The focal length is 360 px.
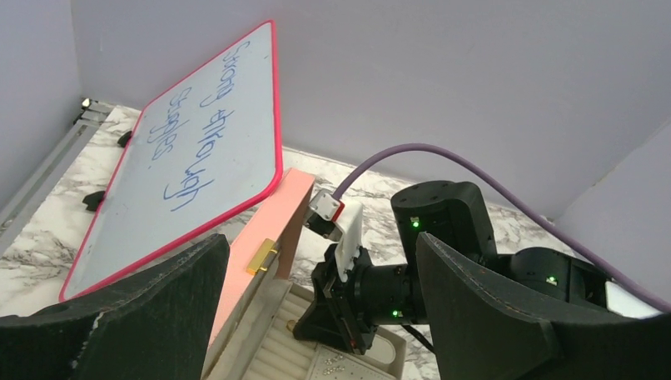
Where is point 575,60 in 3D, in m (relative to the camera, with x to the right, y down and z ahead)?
(0.460, -0.248, 0.682)

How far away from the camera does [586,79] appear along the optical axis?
712 mm

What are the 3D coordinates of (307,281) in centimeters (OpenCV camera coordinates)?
(-4.3, 14.2, 55.9)

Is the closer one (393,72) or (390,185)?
(393,72)

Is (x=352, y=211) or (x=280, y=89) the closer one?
(x=352, y=211)

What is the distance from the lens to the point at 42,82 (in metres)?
0.545

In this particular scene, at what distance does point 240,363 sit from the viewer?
362 millimetres

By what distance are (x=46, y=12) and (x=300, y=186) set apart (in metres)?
0.491

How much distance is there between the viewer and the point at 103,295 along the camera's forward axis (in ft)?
0.279

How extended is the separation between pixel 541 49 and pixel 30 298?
864 millimetres

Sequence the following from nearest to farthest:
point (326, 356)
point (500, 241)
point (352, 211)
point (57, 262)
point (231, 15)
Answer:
point (352, 211), point (326, 356), point (57, 262), point (231, 15), point (500, 241)

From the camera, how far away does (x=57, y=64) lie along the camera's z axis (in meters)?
0.572

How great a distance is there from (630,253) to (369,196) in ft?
2.059

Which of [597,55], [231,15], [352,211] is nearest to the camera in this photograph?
[352,211]

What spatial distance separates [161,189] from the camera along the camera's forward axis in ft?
1.384

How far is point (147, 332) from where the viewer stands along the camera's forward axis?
0.085 metres

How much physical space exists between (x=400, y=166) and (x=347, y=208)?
1.739 ft

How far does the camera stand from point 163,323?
0.304ft

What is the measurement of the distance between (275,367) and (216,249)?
0.991ft

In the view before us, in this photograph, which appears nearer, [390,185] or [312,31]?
[312,31]

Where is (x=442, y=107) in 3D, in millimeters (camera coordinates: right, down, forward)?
(219, -169, 737)

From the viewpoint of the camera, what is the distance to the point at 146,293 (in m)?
0.086

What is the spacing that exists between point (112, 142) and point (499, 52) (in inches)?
27.88
